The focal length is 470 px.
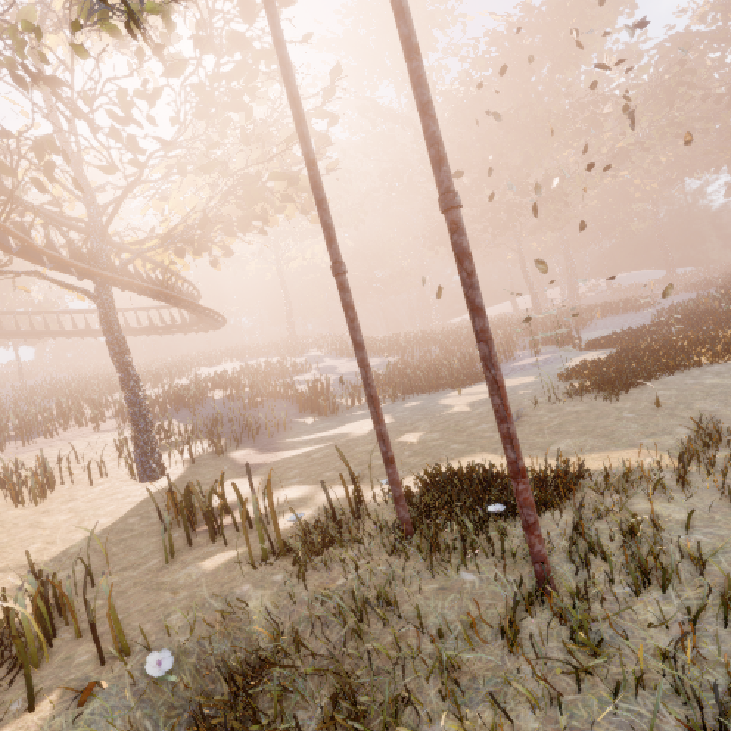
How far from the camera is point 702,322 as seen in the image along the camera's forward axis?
20.7 m

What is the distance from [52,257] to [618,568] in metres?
13.9

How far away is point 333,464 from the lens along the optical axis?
40.5ft

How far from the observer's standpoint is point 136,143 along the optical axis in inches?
483

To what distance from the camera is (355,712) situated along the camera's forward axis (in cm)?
397

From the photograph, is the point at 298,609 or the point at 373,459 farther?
the point at 373,459

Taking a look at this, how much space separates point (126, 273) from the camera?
1717 centimetres

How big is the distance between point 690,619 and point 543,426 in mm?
7635

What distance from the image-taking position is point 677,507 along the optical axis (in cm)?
584

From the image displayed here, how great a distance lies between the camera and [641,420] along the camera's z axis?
9.88 m

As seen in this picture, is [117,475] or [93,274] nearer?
[93,274]

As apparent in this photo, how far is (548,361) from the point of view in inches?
866

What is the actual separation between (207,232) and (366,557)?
49.7 ft

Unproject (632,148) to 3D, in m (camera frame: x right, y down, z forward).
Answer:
(28.71, -23.40, 53.07)

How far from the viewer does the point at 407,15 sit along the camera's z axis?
14.3 ft

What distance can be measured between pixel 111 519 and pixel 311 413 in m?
10.6

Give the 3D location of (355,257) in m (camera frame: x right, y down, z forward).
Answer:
(-1.27, -12.63, 55.56)

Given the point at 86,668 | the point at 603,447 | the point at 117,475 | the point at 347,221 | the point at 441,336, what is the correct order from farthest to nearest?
the point at 347,221 → the point at 441,336 → the point at 117,475 → the point at 603,447 → the point at 86,668

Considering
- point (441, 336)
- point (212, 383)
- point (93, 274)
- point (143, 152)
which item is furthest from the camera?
point (441, 336)

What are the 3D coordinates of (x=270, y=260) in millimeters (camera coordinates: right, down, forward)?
(-11295, -12319, 55154)

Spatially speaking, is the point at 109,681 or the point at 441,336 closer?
the point at 109,681

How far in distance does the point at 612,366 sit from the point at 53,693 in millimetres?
15097

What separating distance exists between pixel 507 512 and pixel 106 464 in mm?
14982
